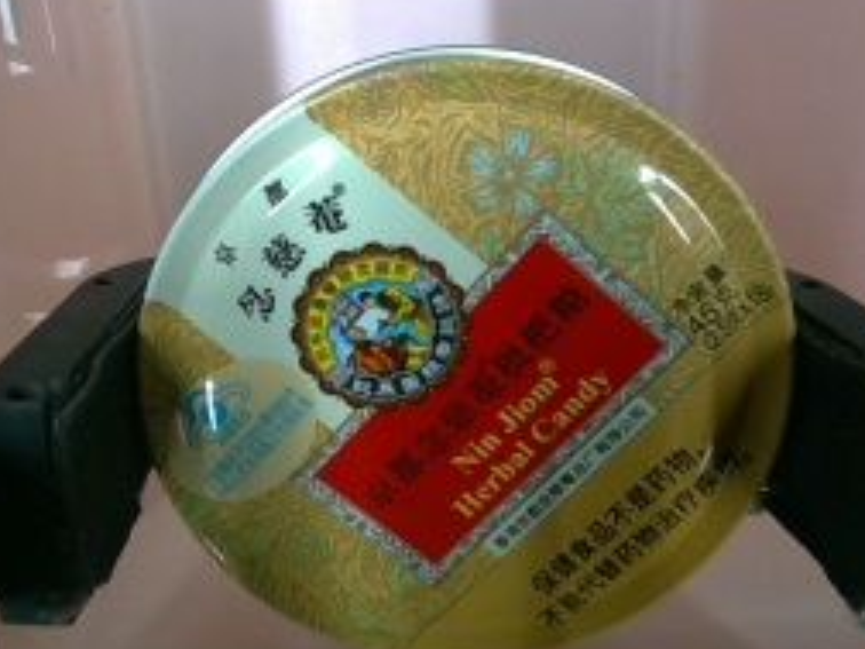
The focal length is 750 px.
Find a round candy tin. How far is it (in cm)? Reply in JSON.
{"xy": [465, 317], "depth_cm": 7.0}
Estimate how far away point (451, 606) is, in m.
0.08
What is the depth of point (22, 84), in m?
0.19
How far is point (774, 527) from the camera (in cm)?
23.7
